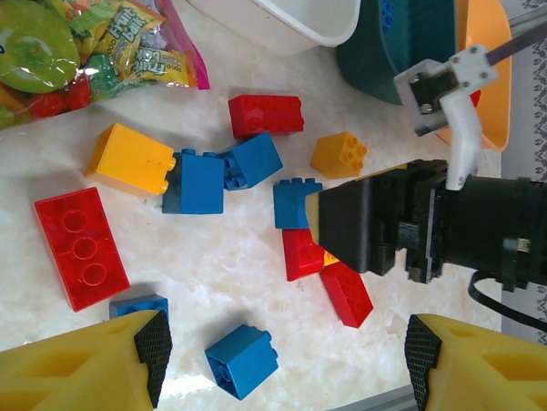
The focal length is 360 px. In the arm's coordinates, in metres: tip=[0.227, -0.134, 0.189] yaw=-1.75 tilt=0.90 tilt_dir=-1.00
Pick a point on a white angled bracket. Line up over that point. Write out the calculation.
White angled bracket: pixel (464, 134)
Spot straight below the gripper: (107, 278)
Error right in the image ≈ 0.136 m
Error up in the image ≈ 0.080 m
Image right, in the arm's axes = (cos(yaw), sin(yaw)) = (cos(-1.75), sin(-1.75)) = (-0.178, -0.984)
Image up, in the arm's axes = (-sin(yaw), cos(yaw)) = (0.984, -0.178)
Move = error right × image right + error up × image up = 0.136 × (-0.178, -0.984) + 0.080 × (0.984, -0.178) = (0.055, -0.148) m
Target = tip + move = (0.227, -0.134) + (0.055, -0.148) = (0.282, -0.282) m
Distance to move = √(0.055² + (-0.148)²) = 0.158 m
Lined up before moving (within 0.02 m)? 0.158 ≥ 0.02, so no
